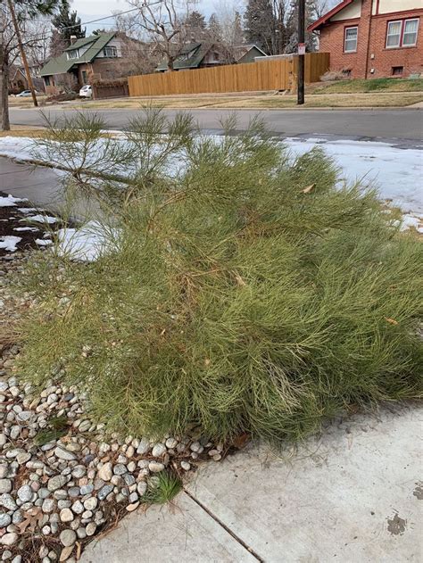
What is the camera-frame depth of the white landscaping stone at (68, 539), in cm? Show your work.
Edge pixels: (68, 528), (68, 547)
Actual size parallel to the image plane ≈ 7.3 cm
Apparent size = 547 - 528 = 19 px
Focal length ≈ 440 px
Depth = focal length · actual size / apparent size = 440 · 7.3 / 19 = 169.1 cm
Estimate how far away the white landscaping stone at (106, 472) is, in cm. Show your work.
Edge pixels: (106, 462), (106, 481)
Actual size parallel to the image plane ≈ 8.8 cm
Apparent size = 481 - 462 = 19 px
Depth = focal length · actual size / apparent size = 440 · 8.8 / 19 = 203.8 cm
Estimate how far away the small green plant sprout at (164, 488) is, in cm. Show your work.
Edge pixels: (147, 486), (182, 486)
Actual size parallel to the image plane ≈ 15.6 cm
Apparent size = 182 - 147 = 35 px
Depth = focal length · actual size / apparent size = 440 · 15.6 / 35 = 196.1 cm
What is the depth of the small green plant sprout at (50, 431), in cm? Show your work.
Edge pixels: (34, 443), (67, 418)
Actual size parallel to the image plane ≈ 21.9 cm
Apparent size = √((67 - 34)² + (443 - 418)²) = 41 px
Depth = focal length · actual size / apparent size = 440 · 21.9 / 41 = 235.0 cm
